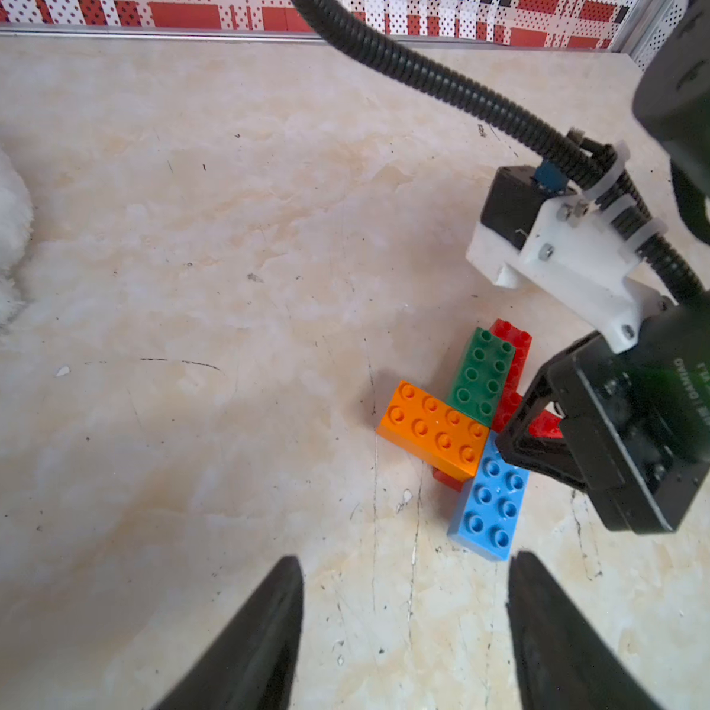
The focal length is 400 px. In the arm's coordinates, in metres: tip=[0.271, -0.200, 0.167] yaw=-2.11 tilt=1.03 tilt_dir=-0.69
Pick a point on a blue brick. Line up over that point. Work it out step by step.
Blue brick: pixel (483, 523)
Going straight down, the gripper lands at: (335, 594)
Error right in the picture ~ 0.074 m
Error up in the picture ~ 0.032 m
Picture right, in the arm's axes = (cos(yaw), sin(yaw)) = (cos(-2.11), sin(-2.11)) = (-0.513, -0.858)
Picture up, in the arm's axes = (-sin(yaw), cos(yaw)) = (0.858, -0.513)
Move = error right * picture right + error up * picture up = 0.074 * (-0.513, -0.858) + 0.032 * (0.858, -0.513) = (-0.011, -0.080) m
New position = tip + move = (0.271, -0.200) + (-0.011, -0.080) = (0.260, -0.280) m
Distance to move = sqrt((-0.011)**2 + (-0.080)**2) = 0.081 m
Lined up before moving (within 0.02 m)? 0.081 >= 0.02, so no
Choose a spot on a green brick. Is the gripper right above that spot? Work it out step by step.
Green brick: pixel (479, 383)
Going straight down, the gripper lands at: (335, 594)
Error right in the picture ~ 0.079 m
Error up in the picture ~ 0.113 m
Picture right, in the arm's axes = (cos(yaw), sin(yaw)) = (cos(-2.11), sin(-2.11)) = (-0.513, -0.858)
Picture up, in the arm's axes = (-sin(yaw), cos(yaw)) = (0.858, -0.513)
Move = error right * picture right + error up * picture up = 0.079 * (-0.513, -0.858) + 0.113 * (0.858, -0.513) = (0.056, -0.126) m
New position = tip + move = (0.271, -0.200) + (0.056, -0.126) = (0.327, -0.326) m
Distance to move = sqrt(0.056**2 + (-0.126)**2) = 0.138 m
Lined up (within 0.02 m)? 0.138 >= 0.02, so no
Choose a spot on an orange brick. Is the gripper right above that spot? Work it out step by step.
Orange brick: pixel (424, 427)
Going straight down, the gripper lands at: (335, 594)
Error right in the picture ~ 0.041 m
Error up in the picture ~ 0.081 m
Picture right, in the arm's axes = (cos(yaw), sin(yaw)) = (cos(-2.11), sin(-2.11)) = (-0.513, -0.858)
Picture up, in the arm's axes = (-sin(yaw), cos(yaw)) = (0.858, -0.513)
Move = error right * picture right + error up * picture up = 0.041 * (-0.513, -0.858) + 0.081 * (0.858, -0.513) = (0.048, -0.077) m
New position = tip + move = (0.271, -0.200) + (0.048, -0.077) = (0.319, -0.277) m
Distance to move = sqrt(0.048**2 + (-0.077)**2) = 0.091 m
Lined up (within 0.02 m)? 0.091 >= 0.02, so no
